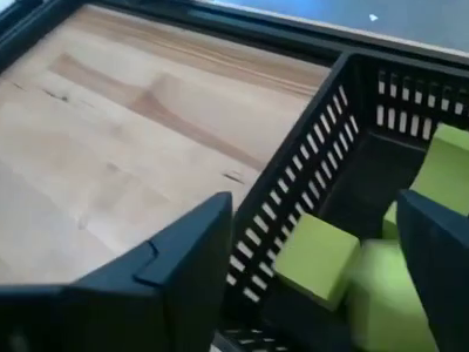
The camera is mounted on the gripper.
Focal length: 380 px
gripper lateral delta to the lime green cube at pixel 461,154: 7.6 cm right
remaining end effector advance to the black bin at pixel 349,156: 11.5 cm
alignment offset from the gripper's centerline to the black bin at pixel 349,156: 3.0 cm right, then 3.3 cm down
